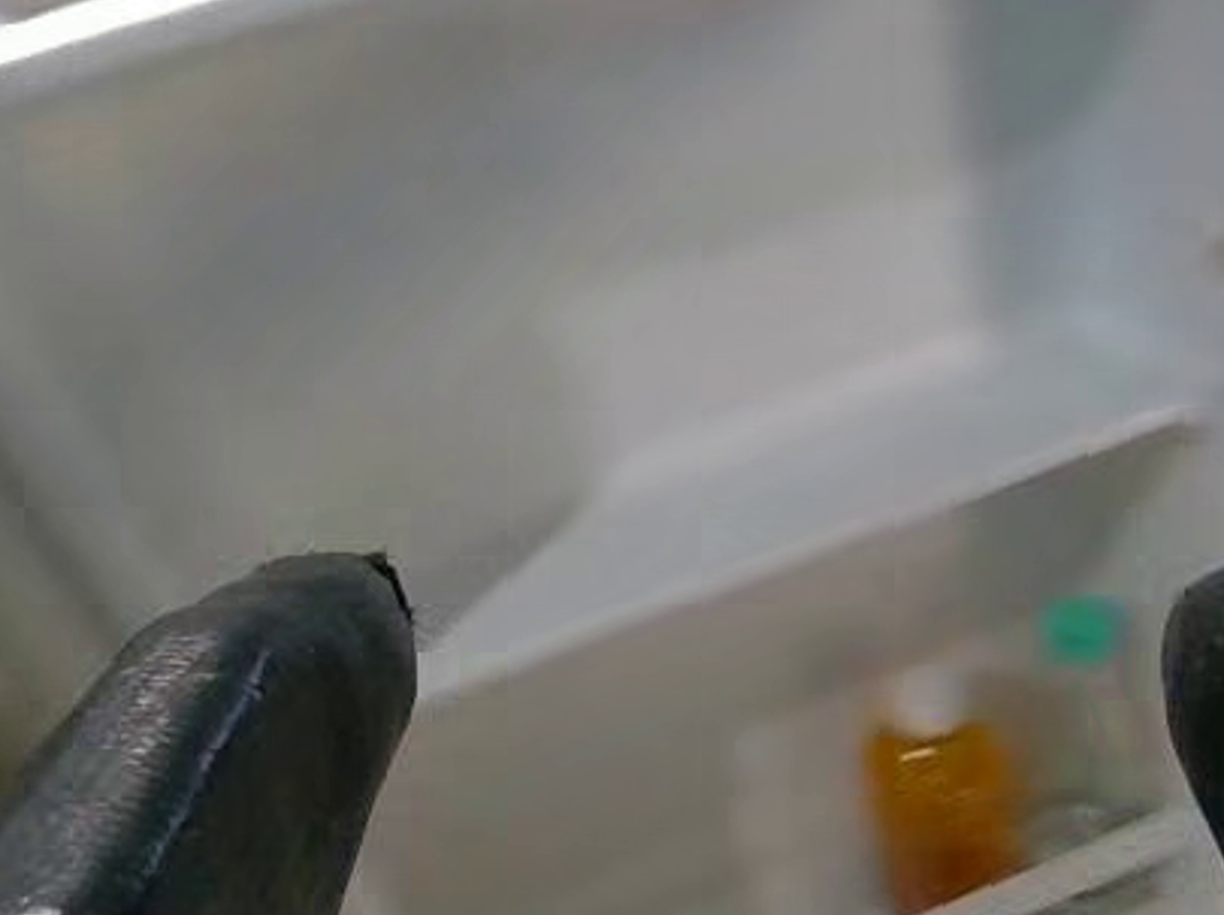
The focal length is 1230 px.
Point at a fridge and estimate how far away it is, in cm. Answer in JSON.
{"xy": [732, 246], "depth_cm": 40.1}
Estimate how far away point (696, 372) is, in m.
0.421
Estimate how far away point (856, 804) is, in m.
0.542
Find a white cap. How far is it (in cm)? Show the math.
Pixel: (926, 693)
Endpoints: (887, 699), (968, 699)
Span in pixels = 968 − 887 = 81 px
Actual span ≈ 3.4 cm
Distance = focal length × actual span ÷ span in pixels = 1230 × 3.4 ÷ 81 = 51.6 cm
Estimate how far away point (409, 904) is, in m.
0.456
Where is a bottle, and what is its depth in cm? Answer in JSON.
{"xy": [938, 774], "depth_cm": 52.1}
